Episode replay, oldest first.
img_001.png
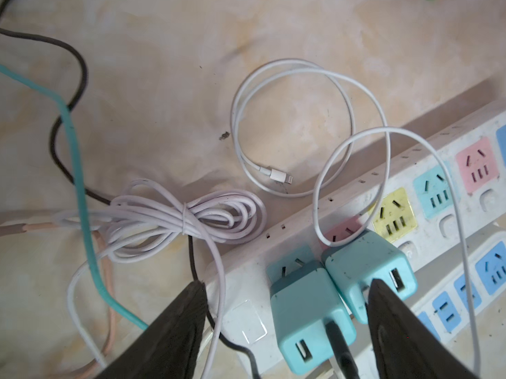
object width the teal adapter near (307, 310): 40 millimetres.
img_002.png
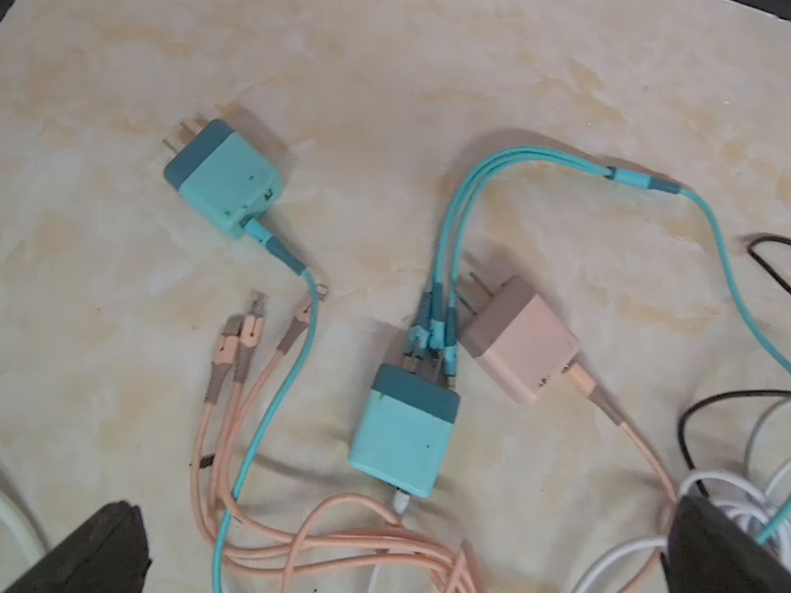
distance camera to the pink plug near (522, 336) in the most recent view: 264 millimetres.
